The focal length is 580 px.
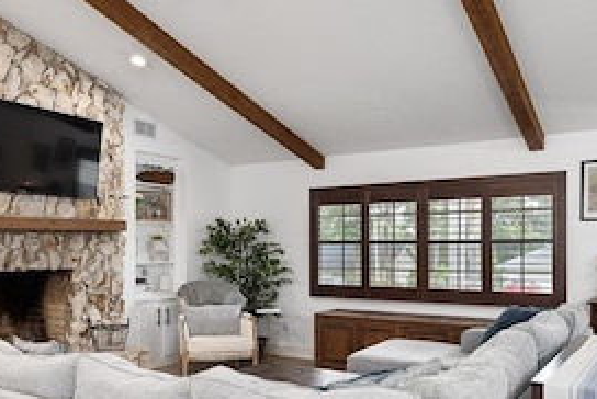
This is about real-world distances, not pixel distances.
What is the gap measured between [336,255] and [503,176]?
1989 millimetres

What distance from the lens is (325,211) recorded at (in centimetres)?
686

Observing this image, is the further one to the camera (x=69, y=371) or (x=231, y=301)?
(x=231, y=301)

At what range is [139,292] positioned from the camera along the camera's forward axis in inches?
246

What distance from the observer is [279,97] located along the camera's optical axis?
5585 mm

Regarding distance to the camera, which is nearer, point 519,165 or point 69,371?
point 69,371

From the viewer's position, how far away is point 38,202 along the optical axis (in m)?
5.08

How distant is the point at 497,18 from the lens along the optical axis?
3925 mm

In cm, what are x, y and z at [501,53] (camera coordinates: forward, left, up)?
(420, -137, 97)

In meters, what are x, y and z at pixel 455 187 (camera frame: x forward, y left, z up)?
(6.11, -1.58, 0.09)

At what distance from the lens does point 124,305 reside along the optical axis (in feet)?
19.0

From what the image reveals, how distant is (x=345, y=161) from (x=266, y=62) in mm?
2046

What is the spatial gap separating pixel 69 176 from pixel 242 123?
1.88m

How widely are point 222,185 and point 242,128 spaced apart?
1.23 meters

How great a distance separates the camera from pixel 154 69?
5.43 metres

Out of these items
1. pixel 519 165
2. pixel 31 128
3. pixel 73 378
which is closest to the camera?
pixel 73 378

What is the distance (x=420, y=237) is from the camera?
247 inches

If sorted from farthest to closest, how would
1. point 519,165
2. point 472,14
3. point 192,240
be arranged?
point 192,240
point 519,165
point 472,14

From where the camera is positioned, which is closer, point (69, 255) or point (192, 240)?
point (69, 255)

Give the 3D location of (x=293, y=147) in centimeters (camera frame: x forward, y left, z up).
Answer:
(640, 8, 52)

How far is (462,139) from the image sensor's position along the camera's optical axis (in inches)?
237

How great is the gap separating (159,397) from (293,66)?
362 centimetres

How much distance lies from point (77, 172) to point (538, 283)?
4458 mm
